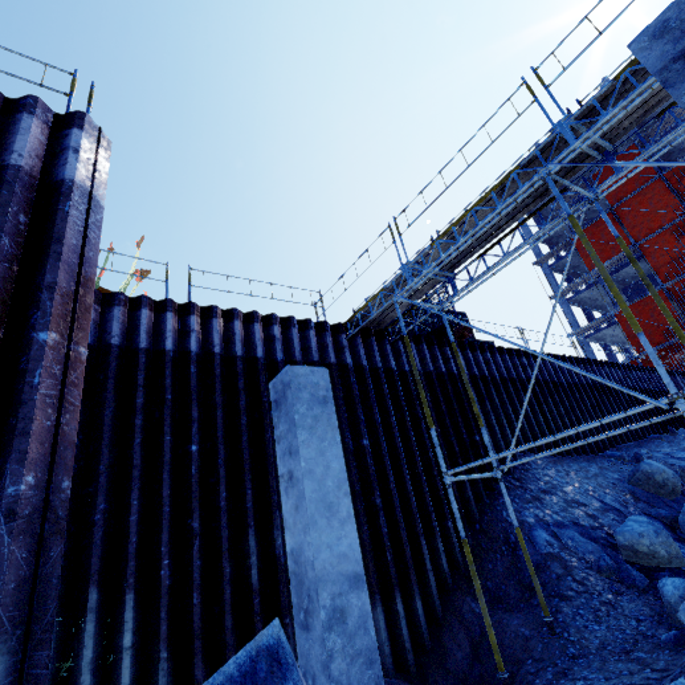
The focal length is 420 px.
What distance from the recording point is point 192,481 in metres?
7.76

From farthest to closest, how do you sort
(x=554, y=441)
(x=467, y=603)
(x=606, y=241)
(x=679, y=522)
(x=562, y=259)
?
1. (x=562, y=259)
2. (x=606, y=241)
3. (x=554, y=441)
4. (x=679, y=522)
5. (x=467, y=603)

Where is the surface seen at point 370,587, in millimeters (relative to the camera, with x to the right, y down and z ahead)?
(536, 4819, 8759)

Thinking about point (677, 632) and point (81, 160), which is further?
point (677, 632)

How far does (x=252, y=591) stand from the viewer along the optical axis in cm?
753

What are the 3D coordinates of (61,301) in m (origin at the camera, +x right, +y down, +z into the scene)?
(-2.75, -0.41, 4.06)

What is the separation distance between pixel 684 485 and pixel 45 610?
52.1 ft

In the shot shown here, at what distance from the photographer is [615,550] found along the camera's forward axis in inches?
383

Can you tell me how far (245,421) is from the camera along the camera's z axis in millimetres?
8825

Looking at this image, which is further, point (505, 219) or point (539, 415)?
point (539, 415)

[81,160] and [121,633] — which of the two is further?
[121,633]

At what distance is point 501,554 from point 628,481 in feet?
17.1

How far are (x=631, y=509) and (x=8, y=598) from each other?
42.4ft

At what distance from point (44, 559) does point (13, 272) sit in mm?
2609

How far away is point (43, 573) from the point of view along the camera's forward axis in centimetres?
328

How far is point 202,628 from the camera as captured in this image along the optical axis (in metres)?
6.93

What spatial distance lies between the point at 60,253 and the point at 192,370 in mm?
4731

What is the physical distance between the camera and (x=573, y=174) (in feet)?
26.1

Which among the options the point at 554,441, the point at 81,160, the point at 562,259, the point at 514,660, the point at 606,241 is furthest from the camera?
the point at 562,259

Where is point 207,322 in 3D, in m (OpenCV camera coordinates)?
(-3.06, -0.47, 9.47)

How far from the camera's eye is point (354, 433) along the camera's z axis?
10.3 meters

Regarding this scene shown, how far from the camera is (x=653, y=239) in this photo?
3337 centimetres

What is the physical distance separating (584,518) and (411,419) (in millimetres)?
4685
